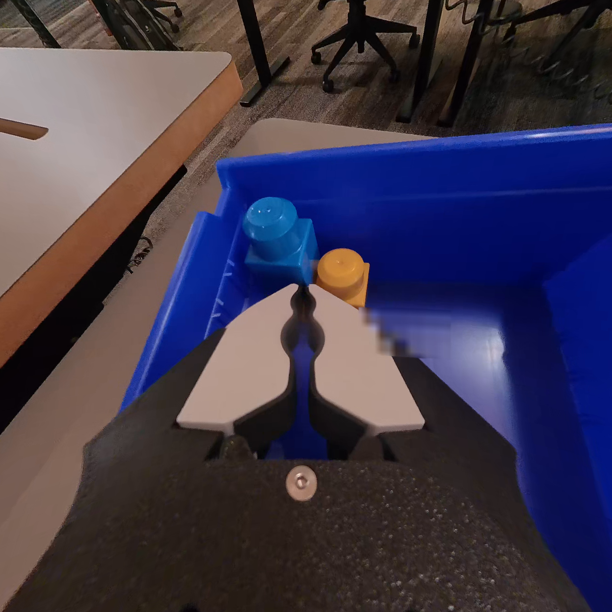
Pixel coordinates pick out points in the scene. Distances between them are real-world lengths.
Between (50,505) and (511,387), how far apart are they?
312mm

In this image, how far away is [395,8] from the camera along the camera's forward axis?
1.90 meters

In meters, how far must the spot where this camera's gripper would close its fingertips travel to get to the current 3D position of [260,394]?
0.08

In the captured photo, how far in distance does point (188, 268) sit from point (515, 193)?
0.16m

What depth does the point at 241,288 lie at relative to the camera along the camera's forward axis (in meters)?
0.15

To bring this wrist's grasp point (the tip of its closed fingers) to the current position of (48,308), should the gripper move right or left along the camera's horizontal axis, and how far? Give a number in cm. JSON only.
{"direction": "left", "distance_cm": 20.3}

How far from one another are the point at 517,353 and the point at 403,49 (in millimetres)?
2274

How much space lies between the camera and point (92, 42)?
2.75 m

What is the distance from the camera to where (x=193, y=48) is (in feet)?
7.33

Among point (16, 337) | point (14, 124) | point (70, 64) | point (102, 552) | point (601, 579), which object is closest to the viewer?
point (102, 552)

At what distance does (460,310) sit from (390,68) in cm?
206.2

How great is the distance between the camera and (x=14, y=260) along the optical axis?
193 millimetres

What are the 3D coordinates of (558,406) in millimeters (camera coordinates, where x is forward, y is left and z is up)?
(147, -145, -58)

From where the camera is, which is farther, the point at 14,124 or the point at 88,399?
the point at 14,124

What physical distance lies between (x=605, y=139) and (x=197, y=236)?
0.558 ft

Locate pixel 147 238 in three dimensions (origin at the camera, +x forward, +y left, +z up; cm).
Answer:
(77.1, 47.5, 20.1)

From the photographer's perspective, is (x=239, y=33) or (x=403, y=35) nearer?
(x=403, y=35)

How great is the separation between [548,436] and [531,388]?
2.5 centimetres

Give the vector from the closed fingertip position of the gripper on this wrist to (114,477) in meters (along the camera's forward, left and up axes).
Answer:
(-0.091, 0.038, -0.044)

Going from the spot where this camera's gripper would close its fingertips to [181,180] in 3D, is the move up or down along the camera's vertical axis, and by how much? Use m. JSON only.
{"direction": "up", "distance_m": 0.709}

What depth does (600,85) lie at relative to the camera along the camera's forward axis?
1.20m

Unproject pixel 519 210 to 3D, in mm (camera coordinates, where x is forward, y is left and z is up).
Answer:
(131, -109, 49)

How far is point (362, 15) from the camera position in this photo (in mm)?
1411

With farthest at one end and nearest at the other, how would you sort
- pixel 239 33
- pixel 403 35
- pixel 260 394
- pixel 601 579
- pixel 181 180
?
pixel 239 33, pixel 403 35, pixel 181 180, pixel 601 579, pixel 260 394

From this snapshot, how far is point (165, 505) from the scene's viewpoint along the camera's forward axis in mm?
46

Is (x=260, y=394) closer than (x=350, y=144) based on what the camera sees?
Yes

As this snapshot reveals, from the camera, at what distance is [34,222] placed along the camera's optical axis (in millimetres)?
209
